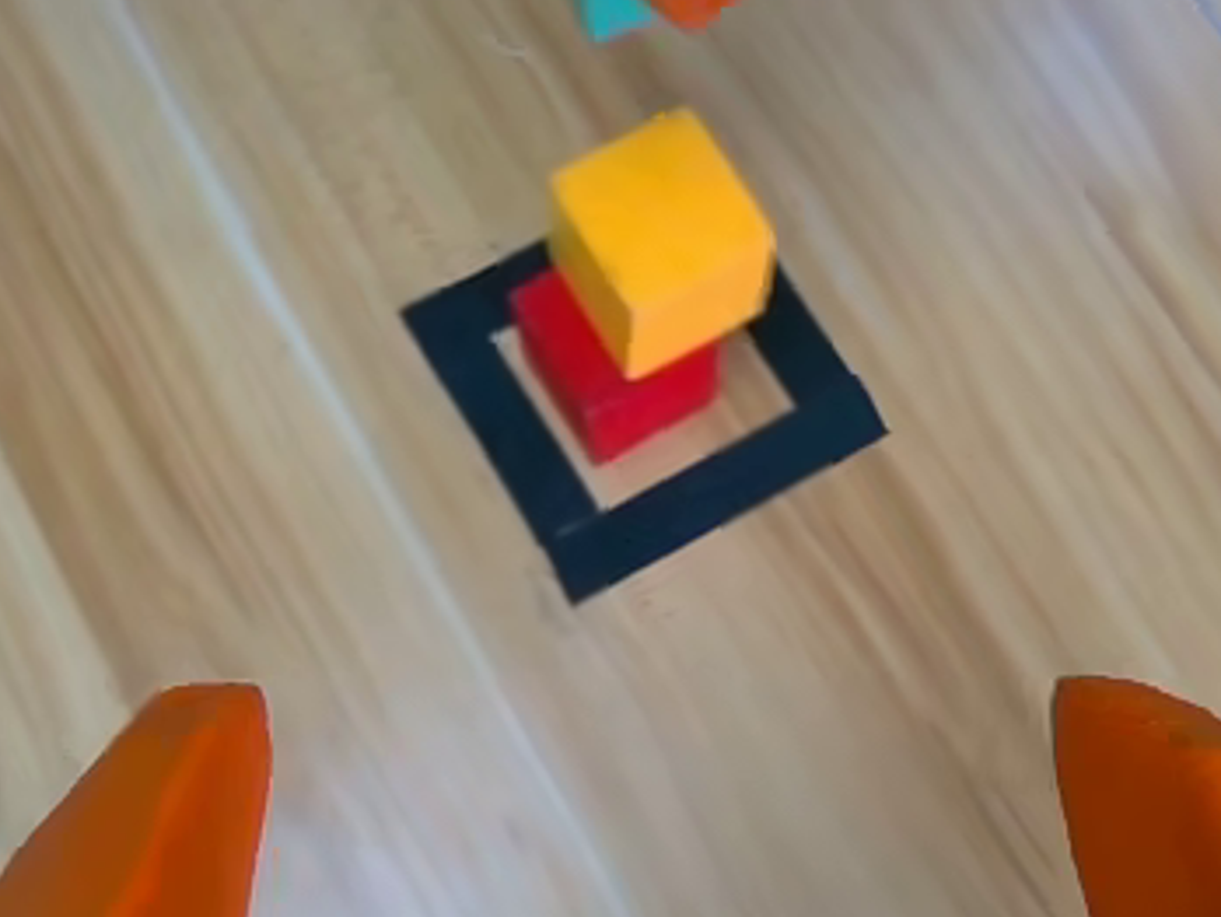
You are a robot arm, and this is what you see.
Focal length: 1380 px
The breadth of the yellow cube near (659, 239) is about 4.7 centimeters.
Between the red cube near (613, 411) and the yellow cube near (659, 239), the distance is 5.6 centimeters.
